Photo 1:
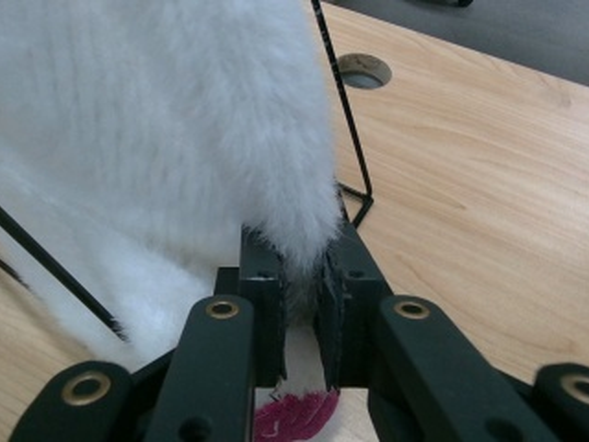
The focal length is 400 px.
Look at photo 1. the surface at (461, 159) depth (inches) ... 11.3
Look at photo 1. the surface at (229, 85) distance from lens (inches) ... 3.3
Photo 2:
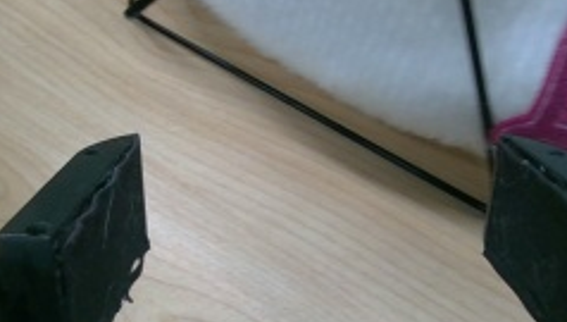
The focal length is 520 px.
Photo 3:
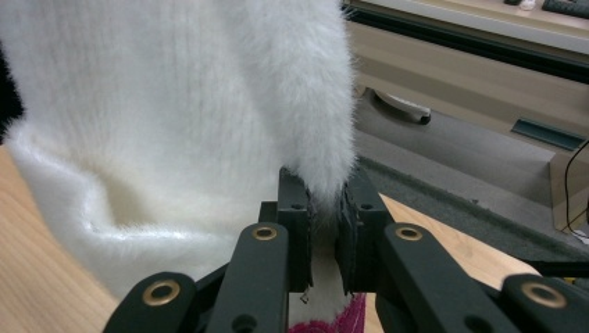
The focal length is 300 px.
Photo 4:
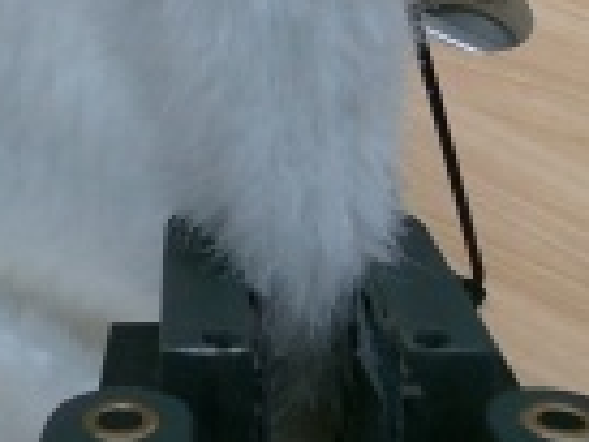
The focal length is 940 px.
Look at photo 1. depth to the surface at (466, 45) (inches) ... 57.0
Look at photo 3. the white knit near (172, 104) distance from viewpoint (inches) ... 5.1
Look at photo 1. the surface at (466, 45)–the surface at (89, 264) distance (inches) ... 63.1
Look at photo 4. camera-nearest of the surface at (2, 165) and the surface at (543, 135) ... surface at (2, 165)
